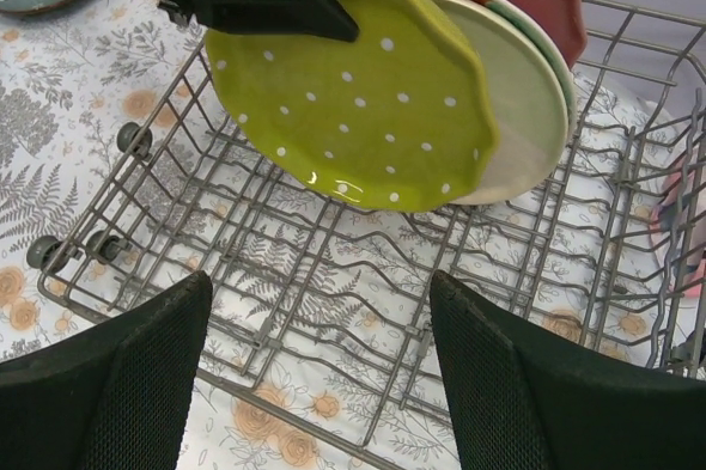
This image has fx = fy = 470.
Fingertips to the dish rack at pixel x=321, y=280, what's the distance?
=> About 284 millimetres.
